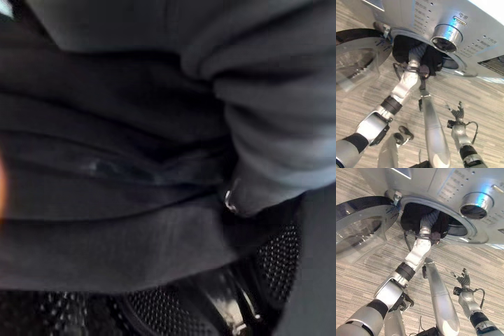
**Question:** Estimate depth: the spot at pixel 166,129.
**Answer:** It's roughly 0.082 m from the lens.

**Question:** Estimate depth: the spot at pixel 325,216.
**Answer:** It's roughly 0.093 m from the lens.

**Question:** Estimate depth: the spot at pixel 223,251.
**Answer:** It's roughly 0.090 m from the lens.

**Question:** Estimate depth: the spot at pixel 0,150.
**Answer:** It's roughly 0.087 m from the lens.

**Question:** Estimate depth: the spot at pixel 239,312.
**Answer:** It's roughly 0.131 m from the lens.

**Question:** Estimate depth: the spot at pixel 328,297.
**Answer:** It's roughly 0.081 m from the lens.

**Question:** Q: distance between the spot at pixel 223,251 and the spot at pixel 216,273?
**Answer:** approx 0.052 m

